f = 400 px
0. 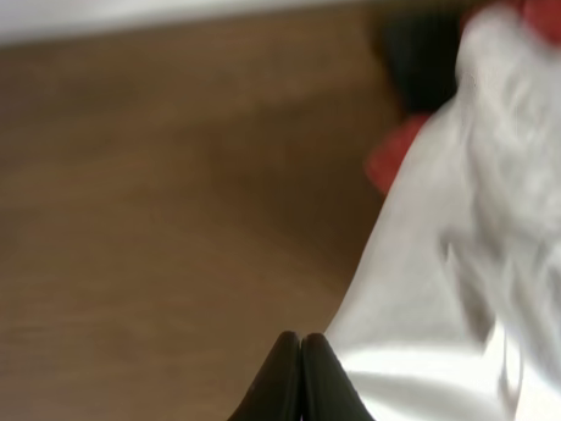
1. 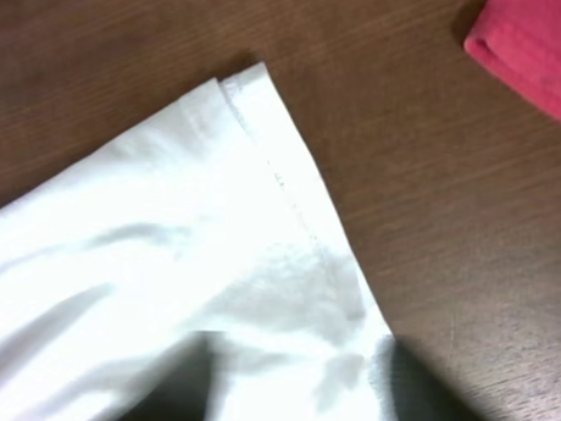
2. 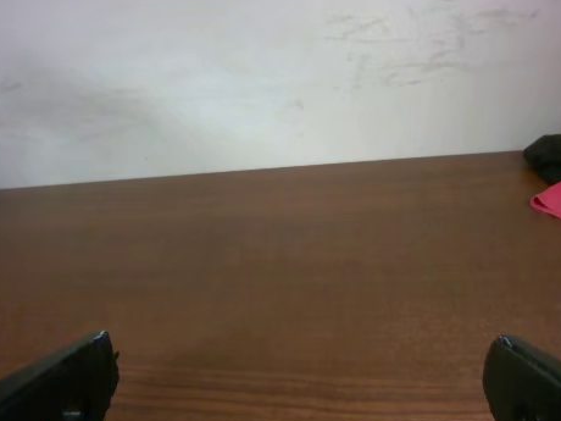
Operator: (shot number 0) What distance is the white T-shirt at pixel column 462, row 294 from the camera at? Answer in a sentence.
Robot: I'd estimate 27.8cm.
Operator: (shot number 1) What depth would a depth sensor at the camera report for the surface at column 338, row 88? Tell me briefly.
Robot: 18.5cm from the camera.
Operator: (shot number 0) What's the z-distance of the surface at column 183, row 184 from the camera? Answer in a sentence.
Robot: I'd estimate 32.2cm.
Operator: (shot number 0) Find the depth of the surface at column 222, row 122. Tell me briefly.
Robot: Approximately 33.3cm.
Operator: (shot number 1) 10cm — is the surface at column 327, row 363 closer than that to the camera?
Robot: No.
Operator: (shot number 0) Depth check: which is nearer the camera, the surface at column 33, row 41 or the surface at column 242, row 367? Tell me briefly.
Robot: Going with the surface at column 242, row 367.
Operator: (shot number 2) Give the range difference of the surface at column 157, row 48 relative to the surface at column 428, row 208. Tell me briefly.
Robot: 11.1cm, approximately.
